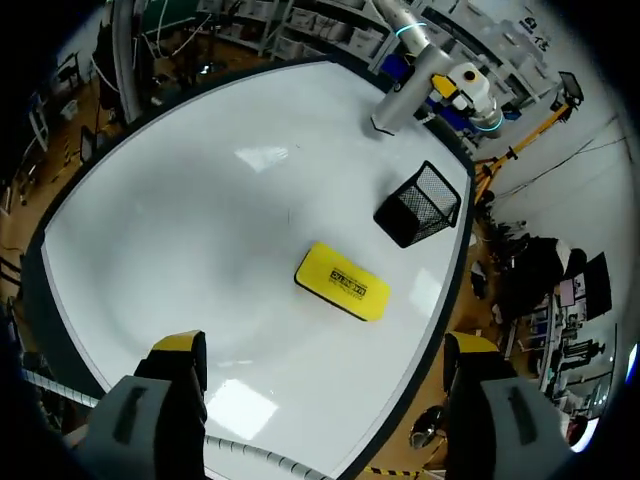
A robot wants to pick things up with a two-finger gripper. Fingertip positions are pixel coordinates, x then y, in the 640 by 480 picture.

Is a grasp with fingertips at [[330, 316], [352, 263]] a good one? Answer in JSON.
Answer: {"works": true}

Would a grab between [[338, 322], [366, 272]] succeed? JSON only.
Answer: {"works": true}

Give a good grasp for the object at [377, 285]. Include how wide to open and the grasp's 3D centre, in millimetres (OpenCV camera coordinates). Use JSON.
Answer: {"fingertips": [[340, 328], [357, 260]], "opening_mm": 87, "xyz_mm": [29, 58, 244]}

